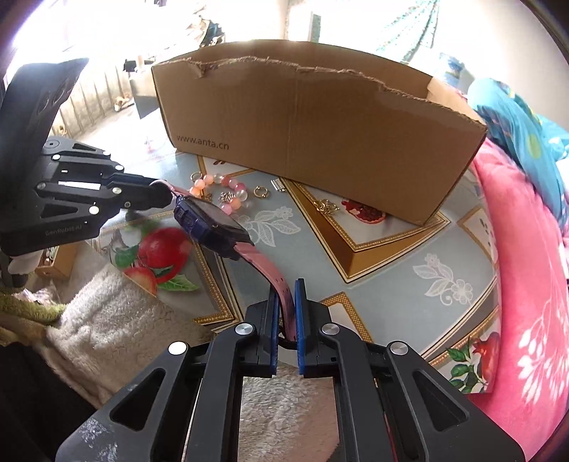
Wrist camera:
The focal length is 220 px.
**So which is further, the point at [262, 149] or the point at [346, 110]?**
Looking at the point at [262, 149] and the point at [346, 110], the one further back is the point at [262, 149].

**I need the actual distance from the point at [442, 154] to the point at [274, 259], not the on-screen one. Give it in centimeters.**
The straight-line distance between the point at [442, 154] and the point at [274, 259] is 15.2cm.

**How far is the point at [401, 165] from the point at [346, 110]? Give it in centimeters.**
The distance separating the point at [401, 165] and the point at [346, 110] is roughly 6.0cm.

